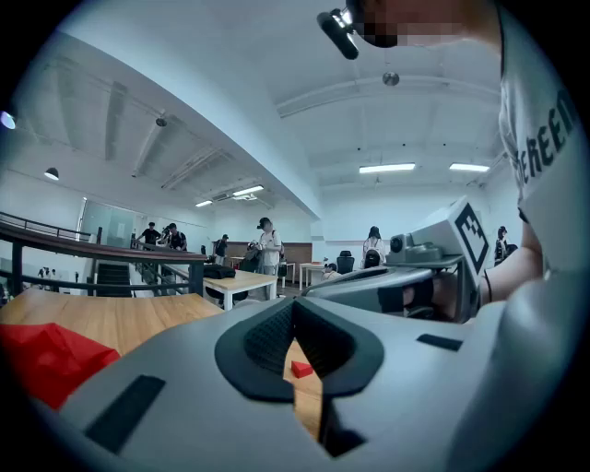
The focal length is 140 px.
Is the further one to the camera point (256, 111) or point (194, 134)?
point (194, 134)

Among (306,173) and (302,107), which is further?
(306,173)

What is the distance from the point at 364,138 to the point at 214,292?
12.489ft

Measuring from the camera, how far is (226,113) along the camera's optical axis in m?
1.090

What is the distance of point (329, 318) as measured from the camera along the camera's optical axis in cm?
7.2

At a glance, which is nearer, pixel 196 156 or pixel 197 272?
pixel 197 272

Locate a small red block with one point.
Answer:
(301,369)

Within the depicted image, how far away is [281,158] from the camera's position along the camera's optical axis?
6.962 ft

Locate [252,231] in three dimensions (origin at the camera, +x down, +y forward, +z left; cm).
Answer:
(1.2, 490.1, 146.6)

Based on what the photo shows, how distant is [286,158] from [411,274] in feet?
8.421

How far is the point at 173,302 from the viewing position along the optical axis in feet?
1.767

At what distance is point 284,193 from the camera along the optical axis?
256.8 cm

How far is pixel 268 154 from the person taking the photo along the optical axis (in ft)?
5.908

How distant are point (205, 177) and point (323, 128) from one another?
12.537ft

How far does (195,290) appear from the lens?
0.919 m

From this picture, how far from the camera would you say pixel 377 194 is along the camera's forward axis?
3945mm

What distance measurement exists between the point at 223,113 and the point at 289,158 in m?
1.500

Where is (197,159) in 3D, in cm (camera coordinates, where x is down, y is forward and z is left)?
(-190.1, 301.8, 251.3)
